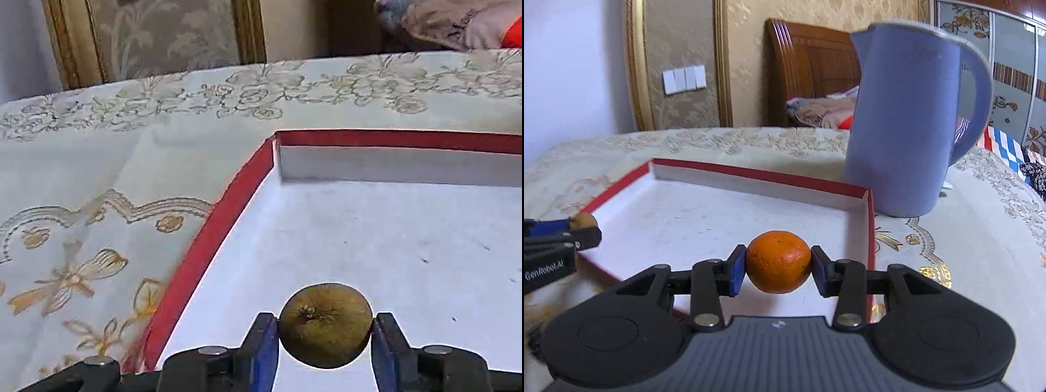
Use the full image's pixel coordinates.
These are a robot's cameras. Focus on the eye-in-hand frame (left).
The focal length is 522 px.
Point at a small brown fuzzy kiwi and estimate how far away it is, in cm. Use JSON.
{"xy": [326, 326], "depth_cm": 14.8}
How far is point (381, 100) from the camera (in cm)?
45.1
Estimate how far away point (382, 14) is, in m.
1.053
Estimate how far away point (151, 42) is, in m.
0.857
